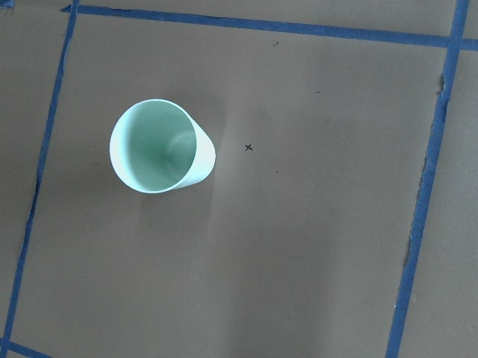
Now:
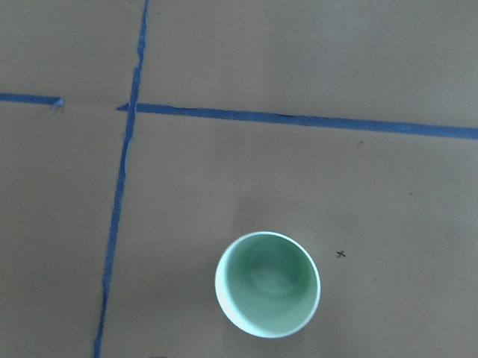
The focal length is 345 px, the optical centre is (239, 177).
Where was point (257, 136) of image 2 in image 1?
[183, 36]
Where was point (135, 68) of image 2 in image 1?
out of view
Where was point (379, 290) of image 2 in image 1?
[279, 181]
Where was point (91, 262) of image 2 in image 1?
[28, 151]
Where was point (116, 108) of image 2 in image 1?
[60, 9]
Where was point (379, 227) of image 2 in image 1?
[285, 123]
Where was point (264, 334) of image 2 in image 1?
[147, 191]
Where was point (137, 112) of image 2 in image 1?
[78, 14]
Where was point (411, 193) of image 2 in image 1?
[317, 92]
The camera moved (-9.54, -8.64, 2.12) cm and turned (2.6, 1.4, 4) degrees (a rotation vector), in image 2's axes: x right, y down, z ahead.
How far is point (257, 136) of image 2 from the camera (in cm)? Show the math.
Same point in image 1: (183, 36)
Lens distortion: small
Corrected for the turn = (183, 36) rotated by (-2.6, -1.4, -4) degrees = (166, 58)
Shift in x = 166 - 257 = -91 px
Pixels from centre = 166 - 239 = -73 px
Depth = (focal length × move right - pixels from centre × move ahead) / shift = (345 × (-9.54) - (-73) × 2.12) / (-91) = (-3291.3 - (-154.76)) / (-91) = -3136.54 / (-91) = 34.5 cm
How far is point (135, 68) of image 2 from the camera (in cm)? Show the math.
Same point in image 1: out of view, so can't triangulate
Depth ≈ 38.4 cm
